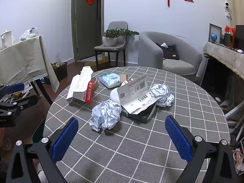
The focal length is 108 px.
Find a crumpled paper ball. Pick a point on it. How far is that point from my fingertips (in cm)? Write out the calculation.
Where the fingertips would meet: pixel (122, 115), depth ≈ 12.9 cm
Crumpled paper ball: pixel (106, 115), depth ≈ 17.3 cm
Forward = object depth - fingertip depth = 17.3 - 12.9 = 4.4 cm
Right of the fingertips ≈ -2.6 cm
Down from the fingertips ≈ 1.2 cm
Distance = sqrt(forward^2 + right^2 + down^2) = sqrt(4.4^2 + (-2.6)^2 + 1.2^2) = 5.2 cm
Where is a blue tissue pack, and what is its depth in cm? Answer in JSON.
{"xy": [109, 78], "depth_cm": 32.2}
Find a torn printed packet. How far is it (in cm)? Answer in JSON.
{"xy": [136, 97], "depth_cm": 23.5}
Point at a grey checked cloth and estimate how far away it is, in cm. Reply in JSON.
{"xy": [183, 108], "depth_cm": 23.4}
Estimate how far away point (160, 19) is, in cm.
130.6
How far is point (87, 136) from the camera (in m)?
0.172
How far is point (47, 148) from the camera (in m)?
0.054
